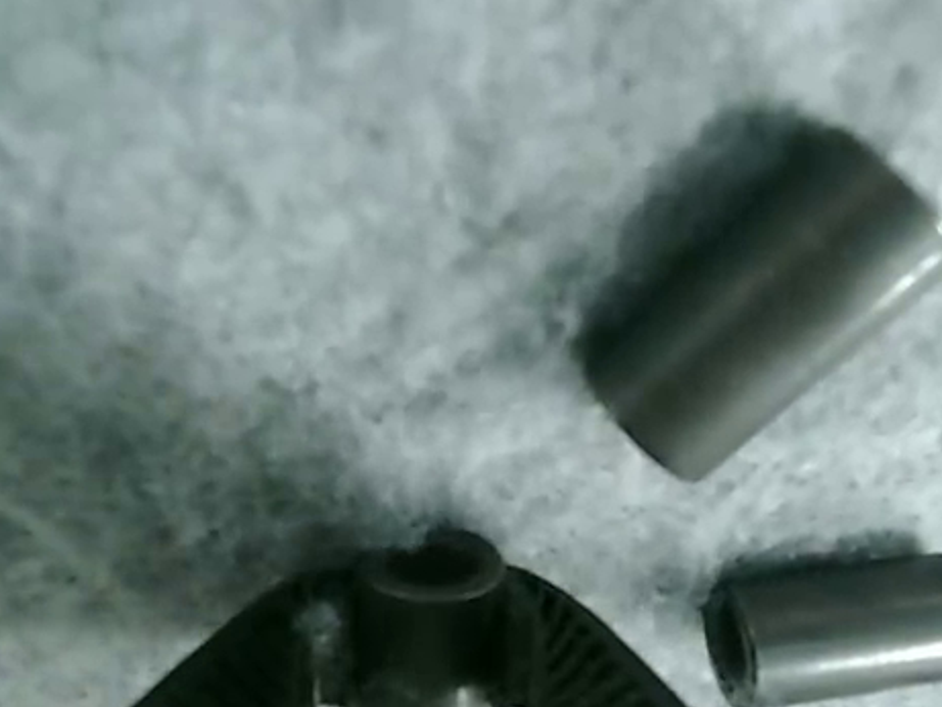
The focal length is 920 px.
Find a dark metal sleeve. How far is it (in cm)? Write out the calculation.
Location: (830, 628)
Endpoints: (839, 565), (859, 694)
Span in pixels = √((859 − 839)² + (694 − 565)²) = 131 px
Actual span ≈ 1.7 cm
Distance = focal length × actual span ÷ span in pixels = 920 × 1.7 ÷ 131 = 11.9 cm
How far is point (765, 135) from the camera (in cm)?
9.0
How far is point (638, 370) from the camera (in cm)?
9.2
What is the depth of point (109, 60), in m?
0.077
